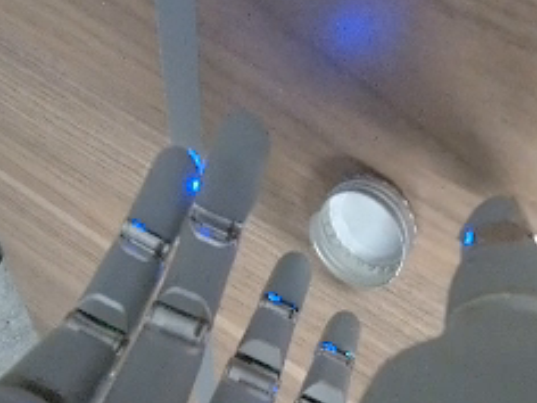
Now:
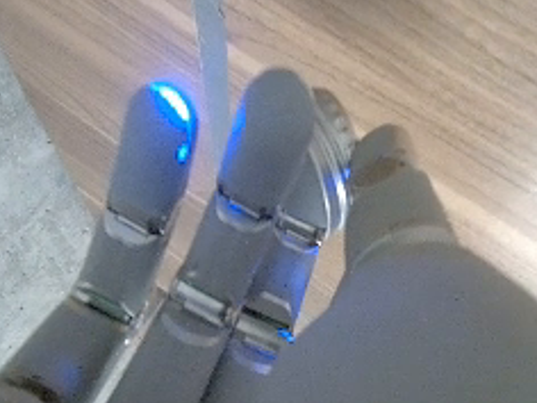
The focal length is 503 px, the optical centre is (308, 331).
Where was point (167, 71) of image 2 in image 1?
hidden
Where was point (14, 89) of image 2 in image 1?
[23, 317]
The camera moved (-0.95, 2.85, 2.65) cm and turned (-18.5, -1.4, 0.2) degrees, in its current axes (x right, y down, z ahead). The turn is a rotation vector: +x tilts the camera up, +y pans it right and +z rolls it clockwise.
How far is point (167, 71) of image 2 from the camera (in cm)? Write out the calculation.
Match in image 1: hidden, so can't triangulate
Depth by eye: about 30.1 cm
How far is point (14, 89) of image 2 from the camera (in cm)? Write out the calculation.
Match in image 1: (23, 317)
Lens distortion: small, but non-square pixels can throw off triangulation
Depth by eye: about 45.2 cm
